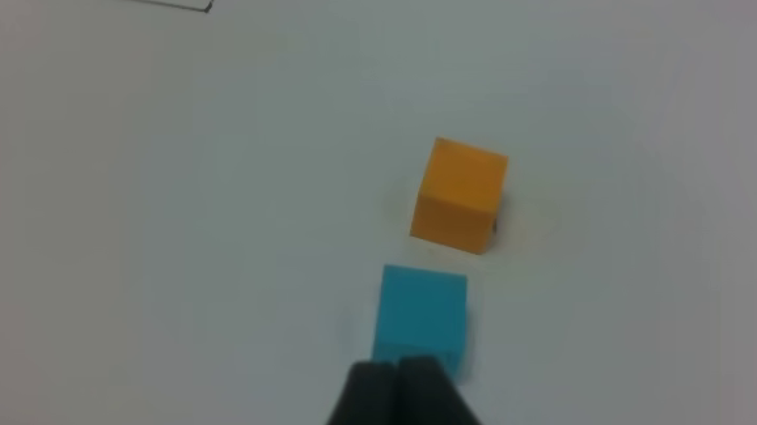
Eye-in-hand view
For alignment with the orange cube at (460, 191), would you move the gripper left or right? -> Right.
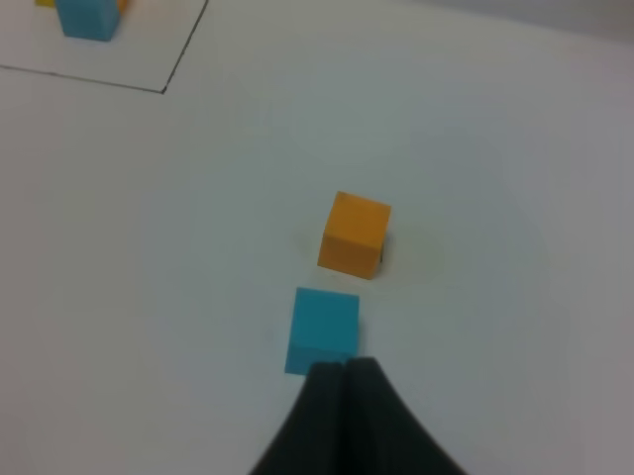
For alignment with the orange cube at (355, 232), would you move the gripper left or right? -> Right.
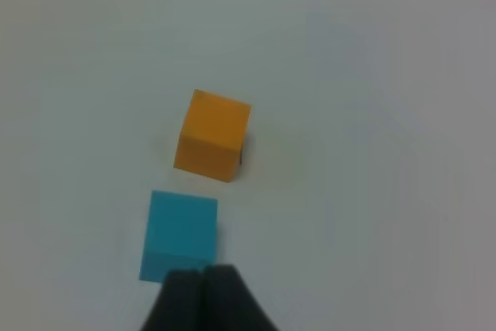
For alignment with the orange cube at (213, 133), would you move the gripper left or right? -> Right.
